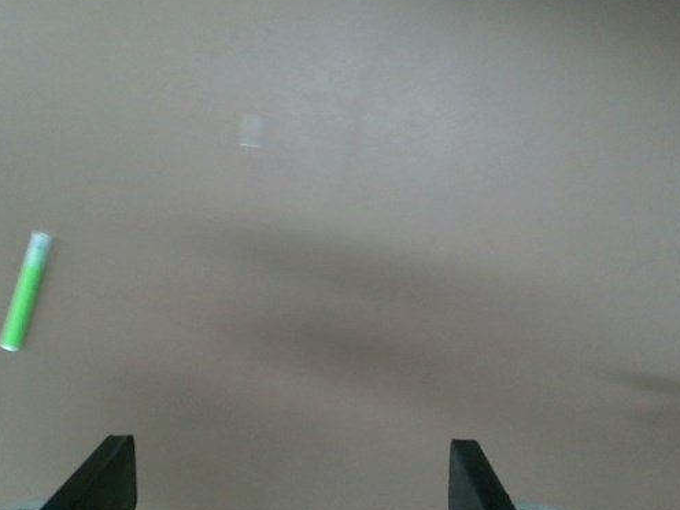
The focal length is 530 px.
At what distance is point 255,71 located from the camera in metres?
0.499

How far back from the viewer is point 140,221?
1.738ft

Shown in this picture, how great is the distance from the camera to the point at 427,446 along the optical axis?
1.810 feet

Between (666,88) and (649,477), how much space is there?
0.381 meters

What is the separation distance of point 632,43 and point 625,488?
1.426ft

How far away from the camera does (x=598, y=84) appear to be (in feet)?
1.583

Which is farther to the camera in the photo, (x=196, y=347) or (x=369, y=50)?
(x=196, y=347)

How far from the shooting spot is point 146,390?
1.838 ft

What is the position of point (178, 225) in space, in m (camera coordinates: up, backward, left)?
(0.030, -0.528, 0.162)

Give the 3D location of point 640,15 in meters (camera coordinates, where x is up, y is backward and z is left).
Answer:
(0.212, -0.470, -0.266)

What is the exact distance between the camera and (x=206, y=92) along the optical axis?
505 mm

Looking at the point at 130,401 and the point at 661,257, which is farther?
the point at 130,401

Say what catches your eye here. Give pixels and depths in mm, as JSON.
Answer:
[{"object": "green pen", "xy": [25, 291], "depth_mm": 542}]

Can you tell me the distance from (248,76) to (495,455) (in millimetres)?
452

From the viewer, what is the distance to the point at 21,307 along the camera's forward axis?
21.46 inches

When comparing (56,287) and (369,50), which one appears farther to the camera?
(56,287)

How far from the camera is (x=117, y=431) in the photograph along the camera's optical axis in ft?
1.872

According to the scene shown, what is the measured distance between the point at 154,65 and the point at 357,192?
0.757 ft
